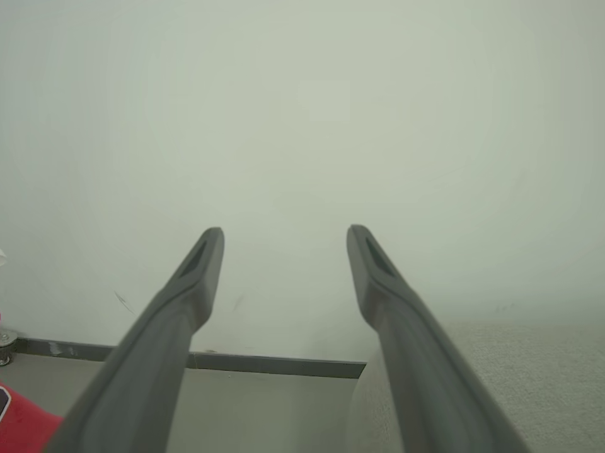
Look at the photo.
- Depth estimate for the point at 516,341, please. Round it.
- Approx. 0.40 metres
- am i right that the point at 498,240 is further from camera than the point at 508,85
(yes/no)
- Yes
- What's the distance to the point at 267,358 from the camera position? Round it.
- Approx. 0.79 metres
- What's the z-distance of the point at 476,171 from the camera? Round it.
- Approx. 0.62 metres
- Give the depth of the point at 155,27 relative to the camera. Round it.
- Approx. 0.52 metres
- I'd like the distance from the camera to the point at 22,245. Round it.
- Approx. 0.66 metres
